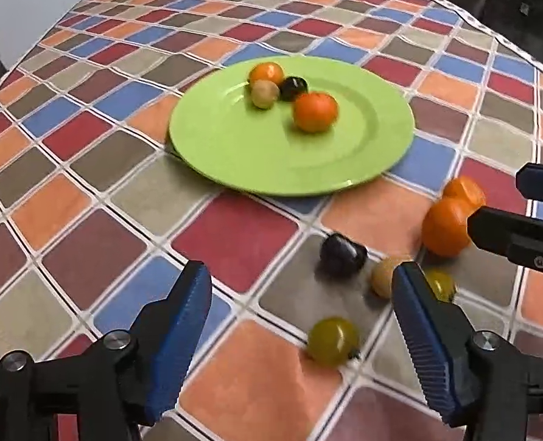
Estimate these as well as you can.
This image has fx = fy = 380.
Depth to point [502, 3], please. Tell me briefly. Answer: The depth of point [502, 3] is 138.6 cm.
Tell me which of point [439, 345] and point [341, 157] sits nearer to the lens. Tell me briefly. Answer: Comparing how far point [439, 345] and point [341, 157] are from the camera, the nearer is point [439, 345].
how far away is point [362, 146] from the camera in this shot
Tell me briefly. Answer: The distance from the camera to point [362, 146] is 29.9 cm.
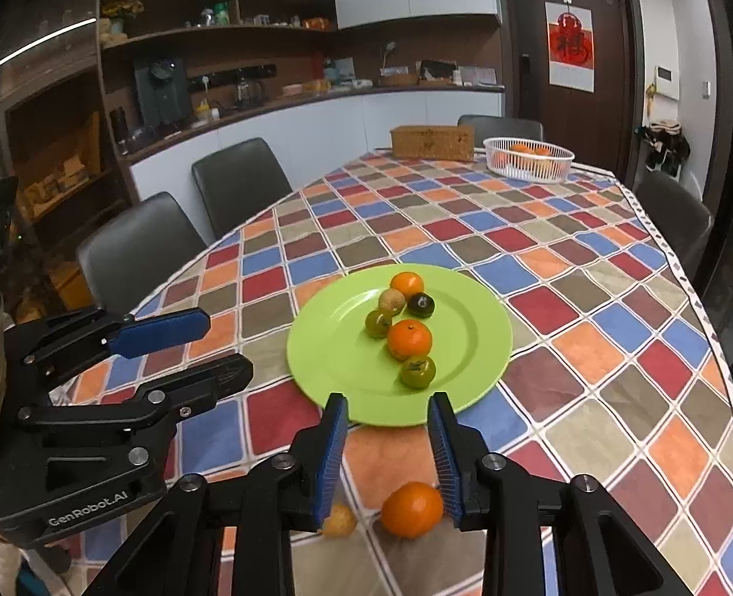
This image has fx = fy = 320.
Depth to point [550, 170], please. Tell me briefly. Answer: The depth of point [550, 170] is 67.0 cm.
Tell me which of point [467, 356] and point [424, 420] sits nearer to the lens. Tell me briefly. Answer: Comparing how far point [467, 356] and point [424, 420] are from the camera, the nearer is point [424, 420].
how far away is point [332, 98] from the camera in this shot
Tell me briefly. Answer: The distance from the camera to point [332, 98] is 153.7 cm.
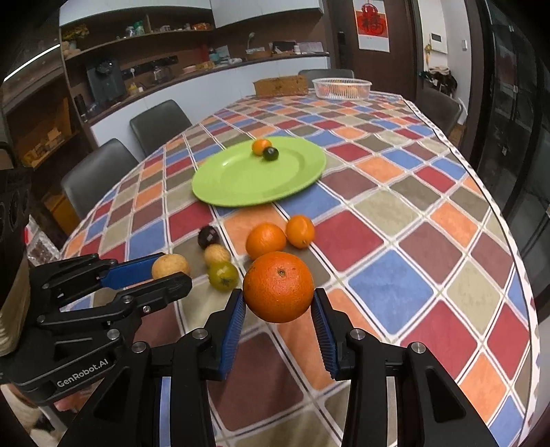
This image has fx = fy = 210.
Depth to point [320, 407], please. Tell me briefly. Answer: The depth of point [320, 407] is 11.5 cm.
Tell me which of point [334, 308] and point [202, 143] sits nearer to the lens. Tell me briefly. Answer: Comparing how far point [334, 308] and point [202, 143] are from the camera, the nearer is point [334, 308].
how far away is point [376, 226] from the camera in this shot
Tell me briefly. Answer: The distance from the camera to point [376, 226] is 22.4 cm.
